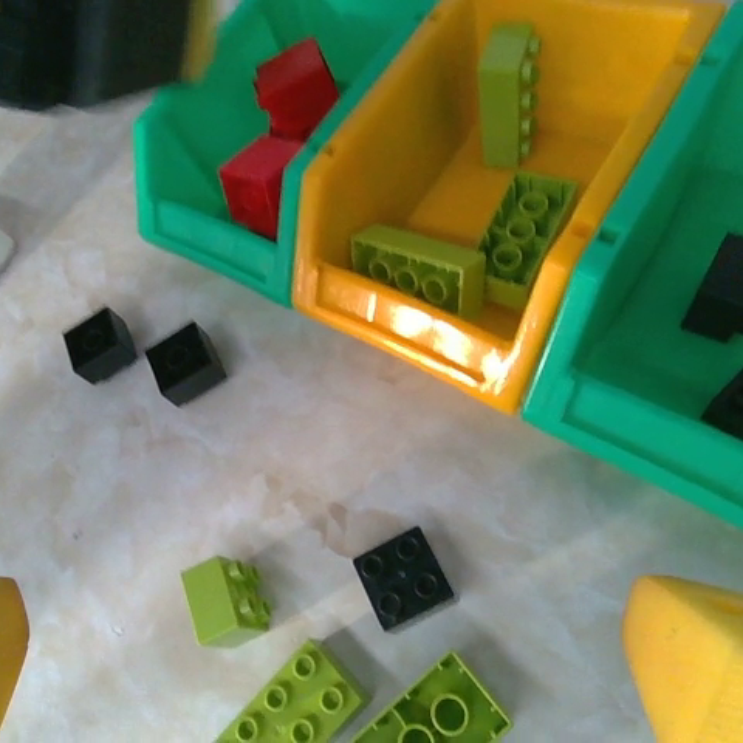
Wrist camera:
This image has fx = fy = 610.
Sideways adjustment for the orange-yellow container at (x=400, y=166)? (in cm) Say it as you would aloud.
Right by four centimetres
Is the closest approach of the TCP's axis to the black square at (x=186, y=364) within 4.1 centimetres?
No
Is the small black plastic brick at (x=406, y=584) less than 7 centimetres from the gripper's fingertips?
No
